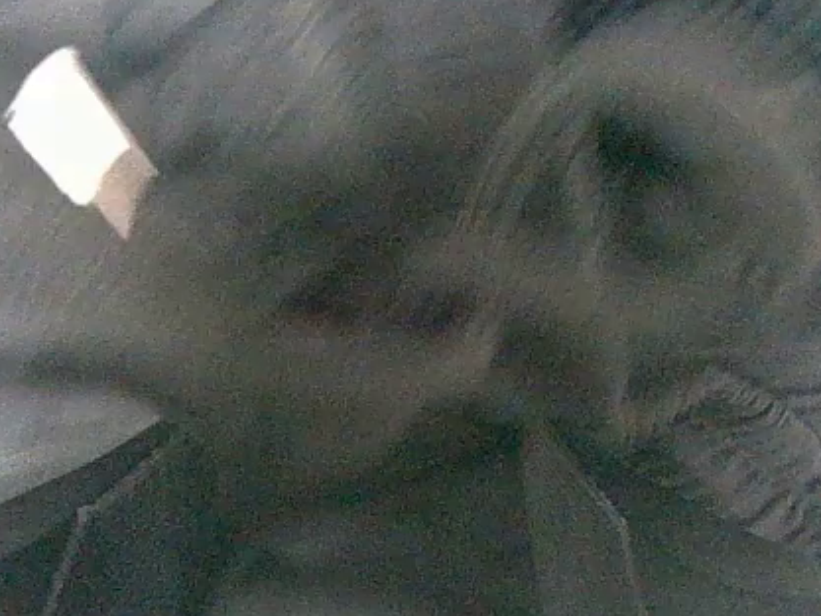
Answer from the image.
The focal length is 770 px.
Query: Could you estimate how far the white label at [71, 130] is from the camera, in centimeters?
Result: Roughly 10.9 cm
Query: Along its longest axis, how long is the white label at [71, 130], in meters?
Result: Roughly 0.024 m
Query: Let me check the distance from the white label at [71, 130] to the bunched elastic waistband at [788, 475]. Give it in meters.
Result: Roughly 0.121 m
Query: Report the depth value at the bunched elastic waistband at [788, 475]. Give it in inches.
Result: Roughly 4.8 in
